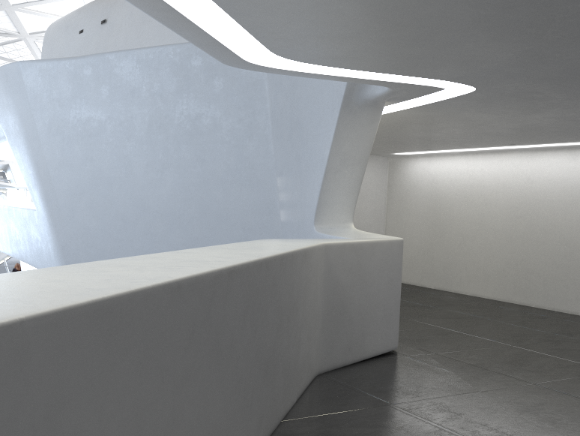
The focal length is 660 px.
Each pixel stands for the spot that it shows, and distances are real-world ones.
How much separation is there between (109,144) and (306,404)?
11503 mm

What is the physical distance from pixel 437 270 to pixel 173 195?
7.81 m

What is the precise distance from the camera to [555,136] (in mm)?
13479

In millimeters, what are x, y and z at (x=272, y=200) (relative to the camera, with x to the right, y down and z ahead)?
(-371, -368, 14178)

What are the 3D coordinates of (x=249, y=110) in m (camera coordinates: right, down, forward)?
(-0.89, -2.34, 14.54)

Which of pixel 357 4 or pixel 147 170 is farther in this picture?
pixel 147 170

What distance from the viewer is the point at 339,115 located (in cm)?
1070

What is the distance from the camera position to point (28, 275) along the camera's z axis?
3586mm

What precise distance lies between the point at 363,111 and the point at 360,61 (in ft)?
10.5

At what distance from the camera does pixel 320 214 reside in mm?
11995

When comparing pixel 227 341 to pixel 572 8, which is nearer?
pixel 227 341

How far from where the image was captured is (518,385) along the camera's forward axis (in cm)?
836

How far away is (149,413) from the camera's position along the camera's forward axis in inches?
137

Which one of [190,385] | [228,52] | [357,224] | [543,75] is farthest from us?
[357,224]

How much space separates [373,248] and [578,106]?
3.88 m

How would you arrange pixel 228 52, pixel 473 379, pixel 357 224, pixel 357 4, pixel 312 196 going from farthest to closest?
pixel 357 224 > pixel 312 196 > pixel 473 379 > pixel 228 52 > pixel 357 4

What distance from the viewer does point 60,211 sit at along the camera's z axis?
17.9 m

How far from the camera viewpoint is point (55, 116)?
18.1 metres

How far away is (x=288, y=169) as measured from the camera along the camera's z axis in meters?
13.3

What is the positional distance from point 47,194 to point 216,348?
15.1 m

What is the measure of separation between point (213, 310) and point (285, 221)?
30.7 ft

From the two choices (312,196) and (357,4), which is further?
(312,196)

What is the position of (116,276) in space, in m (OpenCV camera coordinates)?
(-0.95, 0.32, 3.71)
